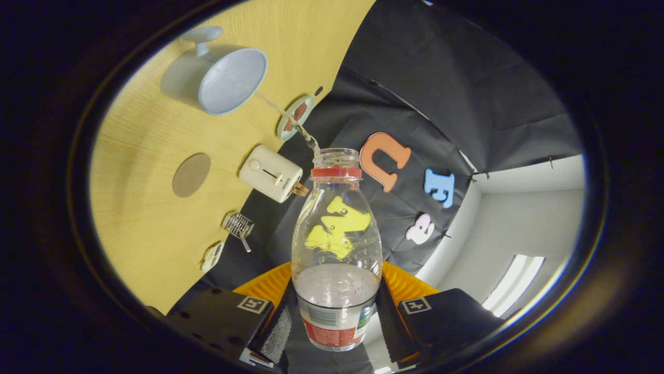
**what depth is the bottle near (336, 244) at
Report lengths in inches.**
approximately 3.5 inches

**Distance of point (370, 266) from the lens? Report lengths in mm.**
approximately 91 millimeters

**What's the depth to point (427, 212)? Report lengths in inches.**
approximately 43.1 inches

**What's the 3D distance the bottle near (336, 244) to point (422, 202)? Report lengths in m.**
approximately 1.141 meters

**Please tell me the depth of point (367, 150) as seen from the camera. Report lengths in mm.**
approximately 881 millimeters

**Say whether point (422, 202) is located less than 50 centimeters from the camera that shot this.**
nope

